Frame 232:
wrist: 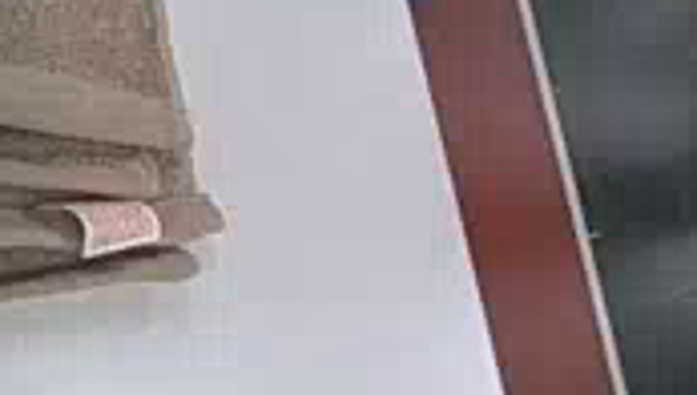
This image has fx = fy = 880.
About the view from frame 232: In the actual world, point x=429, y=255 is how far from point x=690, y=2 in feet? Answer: 18
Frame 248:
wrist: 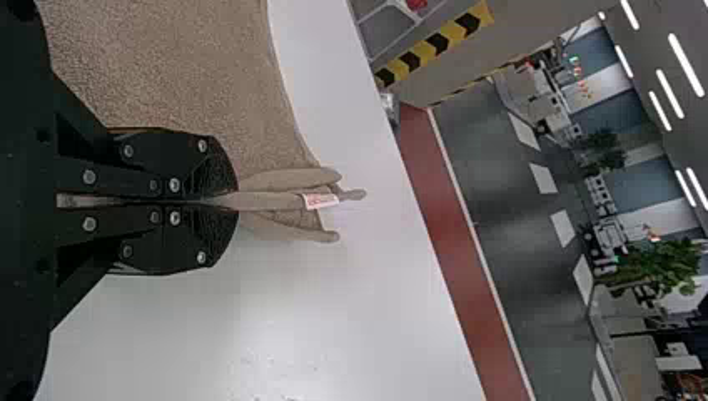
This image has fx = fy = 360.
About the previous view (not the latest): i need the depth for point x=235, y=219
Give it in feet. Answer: 1
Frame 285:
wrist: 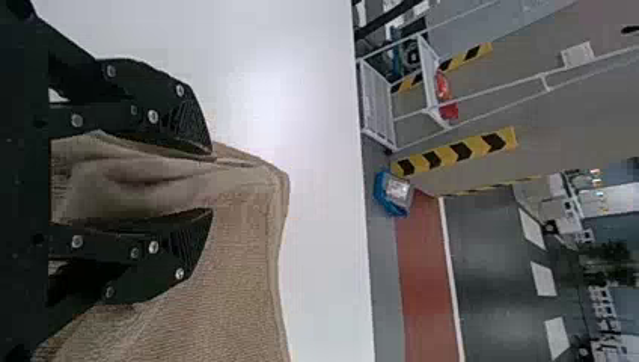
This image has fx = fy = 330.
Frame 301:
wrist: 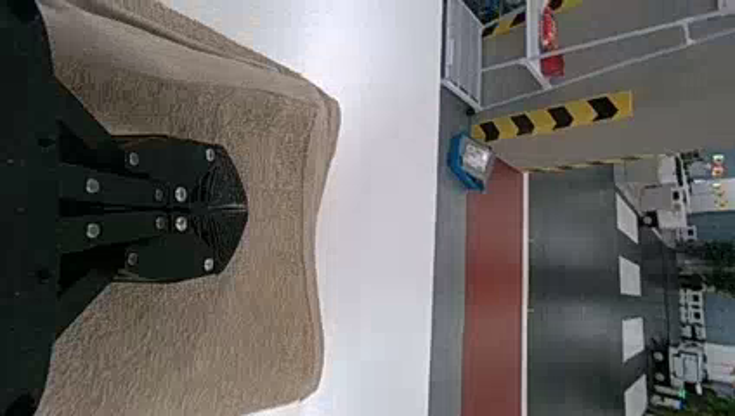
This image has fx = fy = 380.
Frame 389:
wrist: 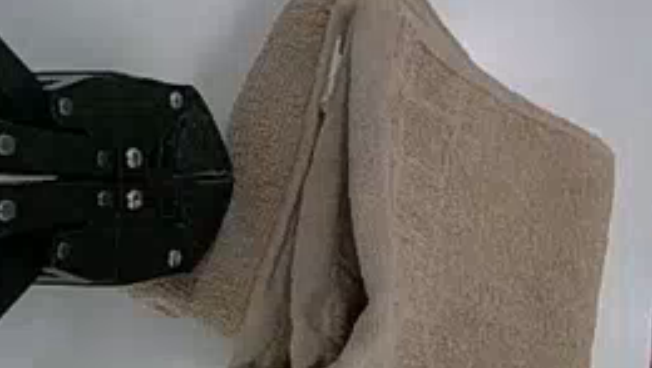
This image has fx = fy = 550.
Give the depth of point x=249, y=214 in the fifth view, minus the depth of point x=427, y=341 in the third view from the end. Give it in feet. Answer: -6
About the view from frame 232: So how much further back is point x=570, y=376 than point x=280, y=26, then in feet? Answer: 7
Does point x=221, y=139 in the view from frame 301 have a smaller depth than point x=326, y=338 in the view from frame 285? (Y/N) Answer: Y
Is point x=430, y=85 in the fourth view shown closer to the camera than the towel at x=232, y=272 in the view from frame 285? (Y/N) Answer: N
